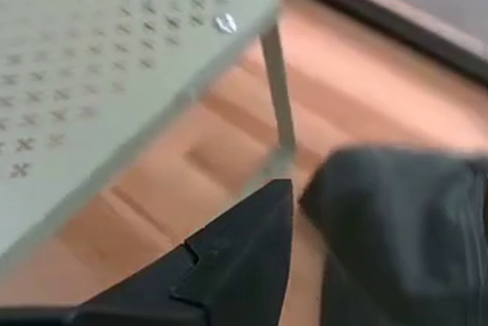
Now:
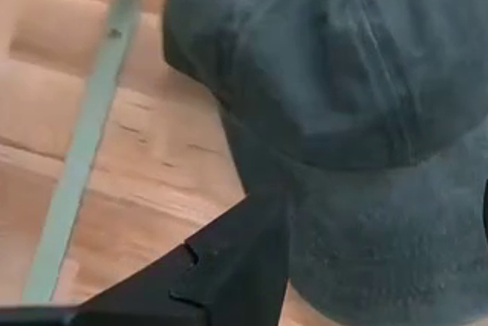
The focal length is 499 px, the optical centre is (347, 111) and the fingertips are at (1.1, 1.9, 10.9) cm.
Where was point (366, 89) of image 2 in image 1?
[462, 270]
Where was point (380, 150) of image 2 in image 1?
[455, 319]
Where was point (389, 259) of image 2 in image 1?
out of view
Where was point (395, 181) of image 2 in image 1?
out of view
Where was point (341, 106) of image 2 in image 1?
[439, 277]
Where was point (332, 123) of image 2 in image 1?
[427, 287]
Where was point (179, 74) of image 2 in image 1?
[305, 218]
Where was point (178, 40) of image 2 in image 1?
[327, 189]
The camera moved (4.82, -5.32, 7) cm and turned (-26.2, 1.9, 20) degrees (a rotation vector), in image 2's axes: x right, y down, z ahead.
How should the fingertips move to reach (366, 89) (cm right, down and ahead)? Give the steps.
Same point in image 1: (462, 270)
Lens distortion: small
With the camera's turn undone = (462, 270) rotated by (26.2, -1.9, -20) degrees = (449, -4)
Shift in y = -4 - 89 = -93 px
Pixels from centre = -4 - 111 = -115 px
Depth = (focal length * move down - pixels from centre * move ahead) / shift = (499 * (-5.32) - (-115) * 7) / (-93) = (-2654.68 - (-805)) / (-93) = -1849.68 / (-93) = 19.9 cm
Right of the camera = (x - centre x) * depth / focal length = (366 - 347) * 19.9 / 499 = 0.8 cm
Down from the camera = (y - centre y) * depth / focal length = (89 - 111) * 19.9 / 499 = -0.9 cm
From the fingertips = (right, down, depth) - fingertips = (0.8, -0.9, 19.9) - (1.1, 1.9, 10.9) = (-0.3, -2.8, 9.0) cm
Between the fingers? no
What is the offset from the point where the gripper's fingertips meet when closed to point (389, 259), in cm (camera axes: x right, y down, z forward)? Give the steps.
Same point in image 1: out of view, so can't triangulate
Estimated depth ~ 22.4 cm
Right of the camera = (x - centre x) * depth / focal length = (389 - 347) * 22.4 / 499 = 1.9 cm
Down from the camera = (y - centre y) * depth / focal length = (259 - 111) * 22.4 / 499 = 6.6 cm
From the fingertips = (right, down, depth) - fingertips = (1.9, 6.6, 22.4) - (1.1, 1.9, 10.9) = (0.8, 4.7, 11.5) cm
Between the fingers? no
